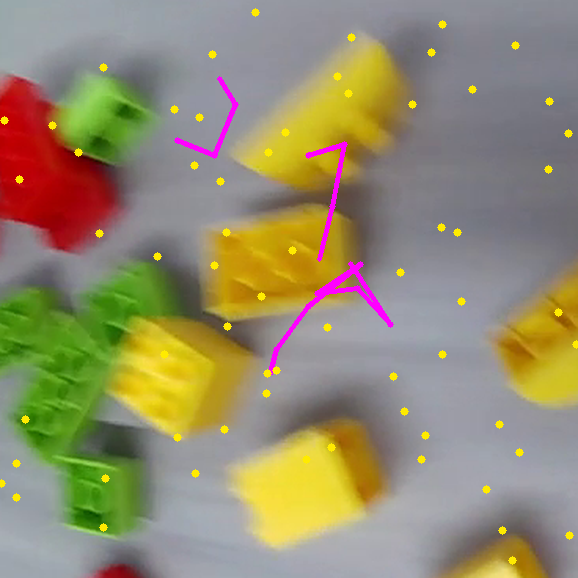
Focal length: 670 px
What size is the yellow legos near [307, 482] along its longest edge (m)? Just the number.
0.050
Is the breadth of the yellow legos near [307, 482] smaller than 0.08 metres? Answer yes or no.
Yes.
